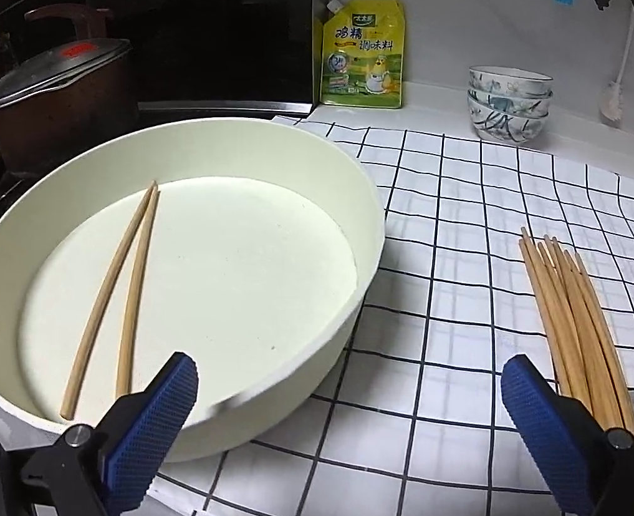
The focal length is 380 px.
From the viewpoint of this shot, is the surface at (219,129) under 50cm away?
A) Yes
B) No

A)

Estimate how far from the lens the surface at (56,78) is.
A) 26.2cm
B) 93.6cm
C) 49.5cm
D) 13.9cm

A)

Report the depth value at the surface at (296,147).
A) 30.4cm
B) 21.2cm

A)

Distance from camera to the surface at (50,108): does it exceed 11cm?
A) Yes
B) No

A)

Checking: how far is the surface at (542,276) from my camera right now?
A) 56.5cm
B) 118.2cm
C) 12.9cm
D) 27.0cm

D)

